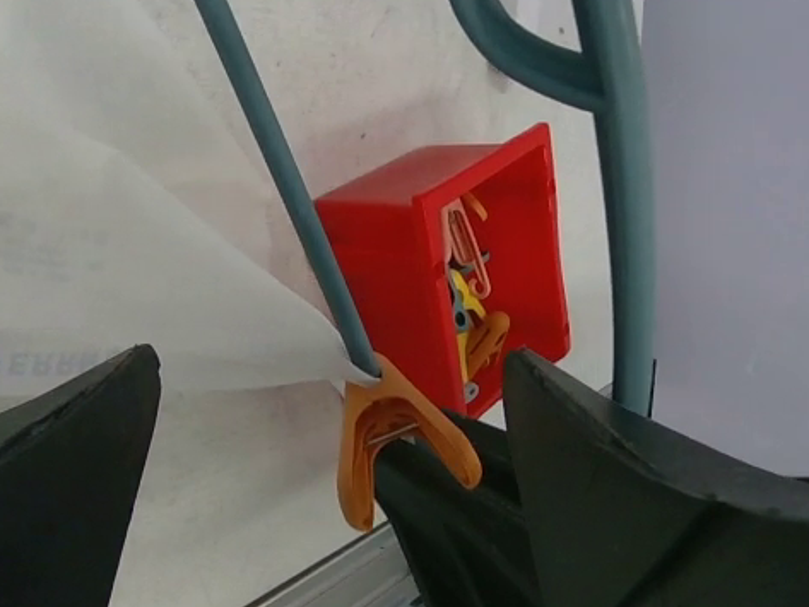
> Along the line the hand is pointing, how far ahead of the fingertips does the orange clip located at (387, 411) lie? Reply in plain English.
1.0 centimeters forward.
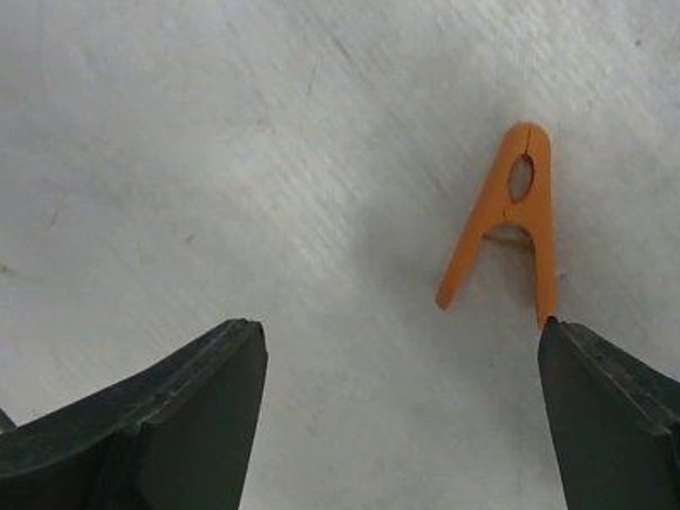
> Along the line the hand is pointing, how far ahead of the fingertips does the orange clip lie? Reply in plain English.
4.5 centimeters forward.
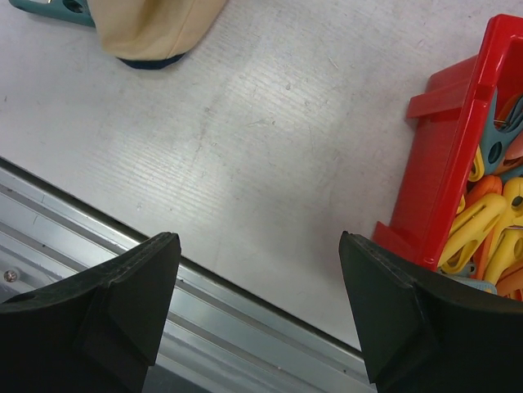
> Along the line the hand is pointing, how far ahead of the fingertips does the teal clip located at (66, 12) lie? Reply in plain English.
15.0 centimeters forward.
